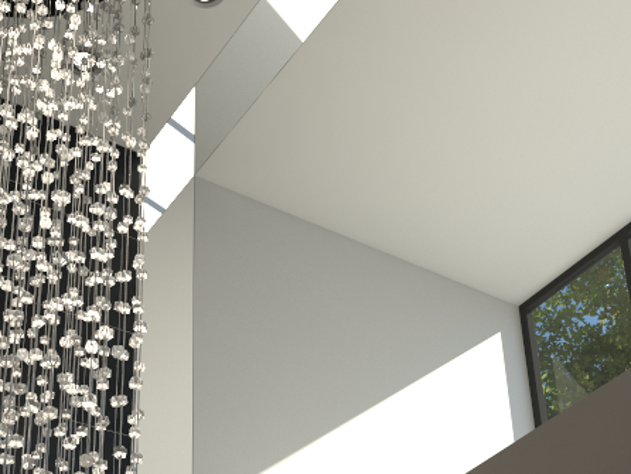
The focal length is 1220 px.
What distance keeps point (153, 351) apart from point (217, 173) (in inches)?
48.0

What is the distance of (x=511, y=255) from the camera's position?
289 inches

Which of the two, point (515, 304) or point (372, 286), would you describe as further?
point (515, 304)

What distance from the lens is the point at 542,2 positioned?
19.3ft

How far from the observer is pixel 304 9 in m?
5.89

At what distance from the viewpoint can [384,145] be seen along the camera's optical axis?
21.6 feet

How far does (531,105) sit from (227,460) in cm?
236

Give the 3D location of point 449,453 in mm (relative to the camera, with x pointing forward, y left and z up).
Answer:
(6665, -737, -1182)

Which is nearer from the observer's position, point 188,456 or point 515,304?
point 188,456

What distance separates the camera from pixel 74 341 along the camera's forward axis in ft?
12.3

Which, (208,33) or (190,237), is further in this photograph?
(190,237)

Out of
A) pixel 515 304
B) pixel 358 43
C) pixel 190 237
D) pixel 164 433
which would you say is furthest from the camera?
pixel 515 304

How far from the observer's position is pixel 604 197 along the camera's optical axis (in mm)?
6959

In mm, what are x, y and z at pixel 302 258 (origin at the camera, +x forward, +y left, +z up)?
(6850, 73, -123)

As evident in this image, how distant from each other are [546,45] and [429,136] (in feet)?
2.59

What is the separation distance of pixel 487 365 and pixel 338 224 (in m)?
1.22

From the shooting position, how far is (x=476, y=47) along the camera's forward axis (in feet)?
20.0

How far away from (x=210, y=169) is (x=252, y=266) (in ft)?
1.82

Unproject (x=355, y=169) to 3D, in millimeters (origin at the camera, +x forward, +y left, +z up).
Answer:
(6722, -218, 345)

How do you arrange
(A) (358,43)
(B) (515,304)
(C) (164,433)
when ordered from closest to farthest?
1. (C) (164,433)
2. (A) (358,43)
3. (B) (515,304)

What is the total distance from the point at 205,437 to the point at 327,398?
2.76 ft

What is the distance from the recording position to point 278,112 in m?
6.38

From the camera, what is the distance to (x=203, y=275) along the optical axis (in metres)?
6.36
